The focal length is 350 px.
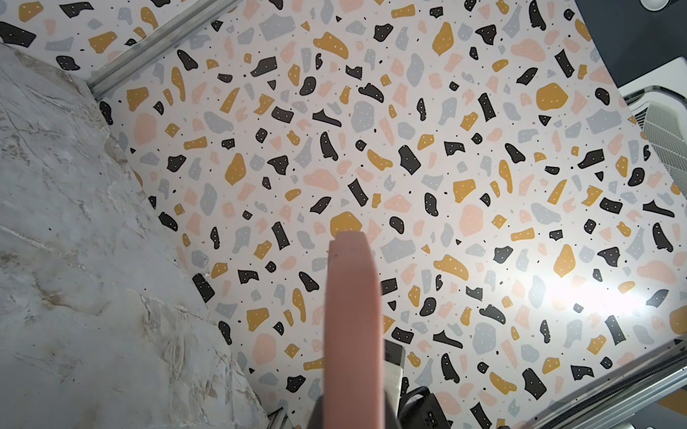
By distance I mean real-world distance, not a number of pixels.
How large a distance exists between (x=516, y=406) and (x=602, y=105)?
61.3 cm

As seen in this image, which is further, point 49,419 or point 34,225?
point 34,225

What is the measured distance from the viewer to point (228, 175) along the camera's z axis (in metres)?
0.731

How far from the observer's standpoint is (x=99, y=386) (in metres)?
0.388

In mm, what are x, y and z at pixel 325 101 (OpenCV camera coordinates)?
(-37, -218, 725)

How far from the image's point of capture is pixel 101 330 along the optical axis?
1.396ft

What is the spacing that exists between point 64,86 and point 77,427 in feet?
1.732

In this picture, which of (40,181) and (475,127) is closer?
(40,181)

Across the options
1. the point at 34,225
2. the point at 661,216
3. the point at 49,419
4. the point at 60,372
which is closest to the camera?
the point at 49,419

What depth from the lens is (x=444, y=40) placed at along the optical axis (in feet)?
2.353

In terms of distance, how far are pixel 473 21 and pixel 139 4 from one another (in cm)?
63.9

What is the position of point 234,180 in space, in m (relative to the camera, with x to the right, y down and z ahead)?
(-0.227, -0.065, 0.731)

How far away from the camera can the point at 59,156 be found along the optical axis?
0.512 m

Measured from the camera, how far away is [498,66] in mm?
720

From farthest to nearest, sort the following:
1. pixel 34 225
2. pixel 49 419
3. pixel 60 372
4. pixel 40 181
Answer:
pixel 40 181 > pixel 34 225 > pixel 60 372 > pixel 49 419

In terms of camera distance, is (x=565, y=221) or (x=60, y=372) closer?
(x=60, y=372)

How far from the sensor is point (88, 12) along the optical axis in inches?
23.24

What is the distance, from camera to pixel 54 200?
0.463 m

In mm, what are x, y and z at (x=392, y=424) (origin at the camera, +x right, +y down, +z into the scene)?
(11, 45, 78)

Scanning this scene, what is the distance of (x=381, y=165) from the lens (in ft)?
2.383

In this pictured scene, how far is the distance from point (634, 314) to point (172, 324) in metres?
0.878

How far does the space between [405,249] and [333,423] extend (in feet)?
2.220

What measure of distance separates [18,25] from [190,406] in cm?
60.0
